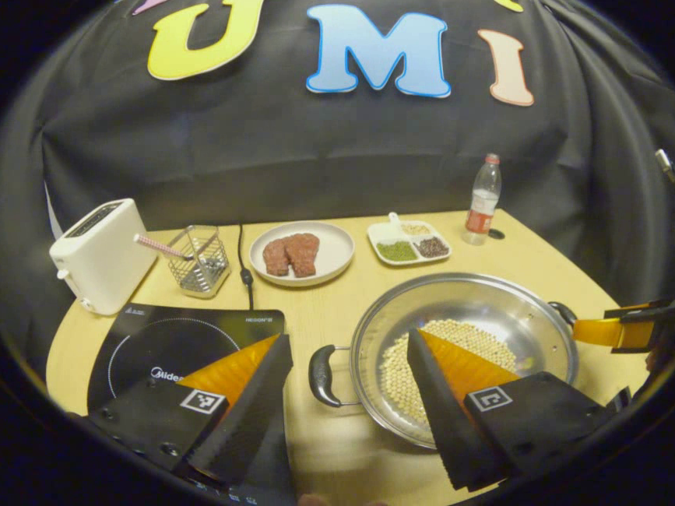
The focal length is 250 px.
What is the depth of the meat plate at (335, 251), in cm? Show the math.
Actual span: about 22.2 cm
Edge pixels: (249, 254), (353, 254)
Apparent span = 353 - 249 = 104 px
Depth = focal length * actual span / apparent span = 250 * 22.2 / 104 = 53.4 cm
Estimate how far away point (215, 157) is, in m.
0.535
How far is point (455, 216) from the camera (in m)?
0.673
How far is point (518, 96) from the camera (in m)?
0.526
